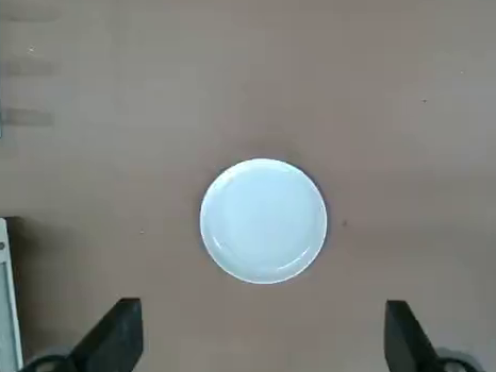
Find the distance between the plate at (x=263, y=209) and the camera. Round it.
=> 24 inches.
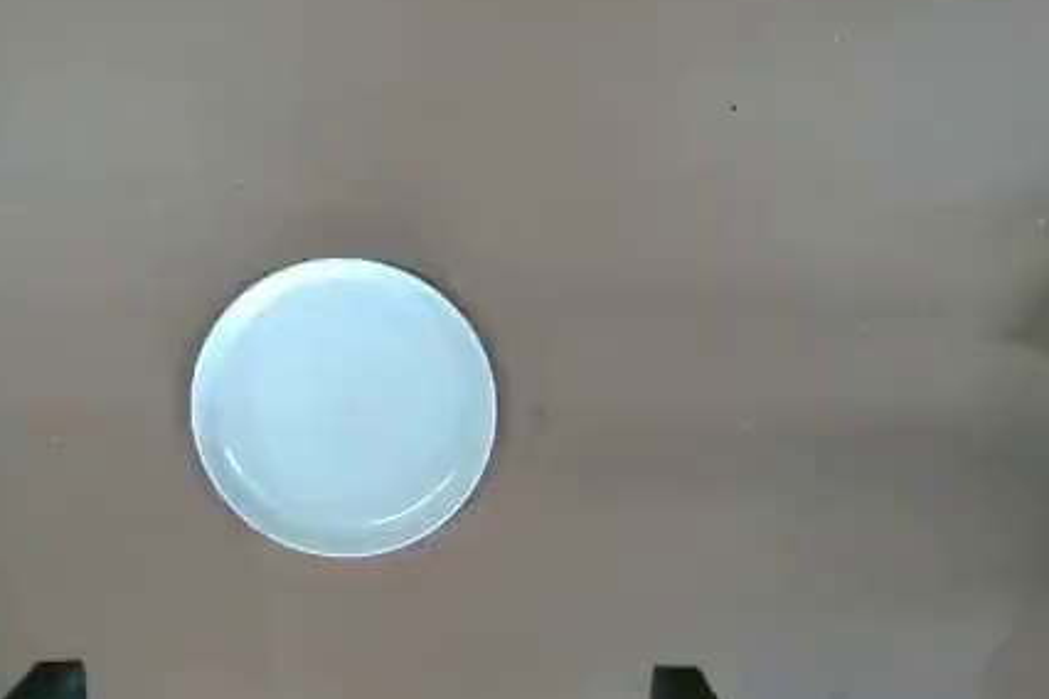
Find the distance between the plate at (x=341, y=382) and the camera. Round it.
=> 23 inches.
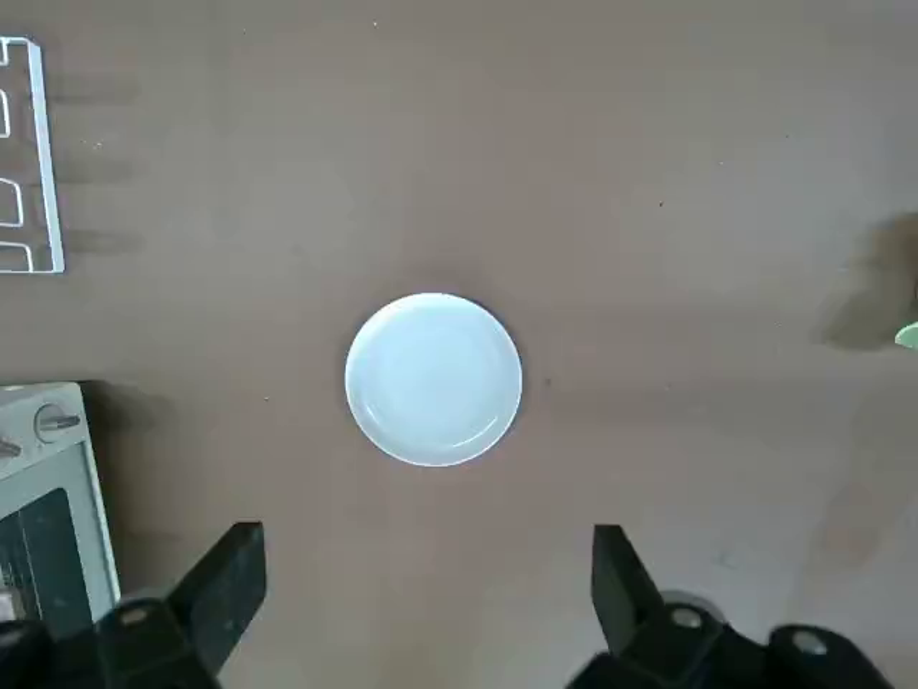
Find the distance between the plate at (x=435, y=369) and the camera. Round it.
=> 23 inches.
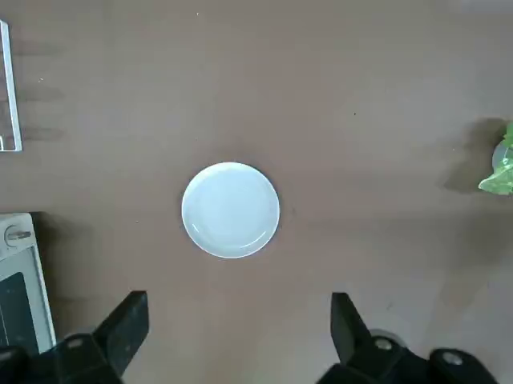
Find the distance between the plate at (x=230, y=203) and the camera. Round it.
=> 23 inches.
